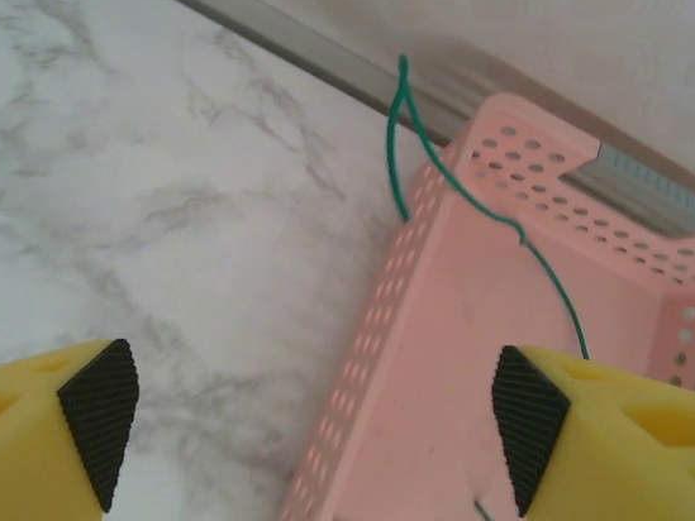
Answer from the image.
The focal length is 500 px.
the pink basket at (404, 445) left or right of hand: Right.
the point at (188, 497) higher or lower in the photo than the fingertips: Lower.
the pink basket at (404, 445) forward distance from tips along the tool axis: 10.7 cm.
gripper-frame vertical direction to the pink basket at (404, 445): Down.
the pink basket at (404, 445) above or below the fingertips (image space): Below.
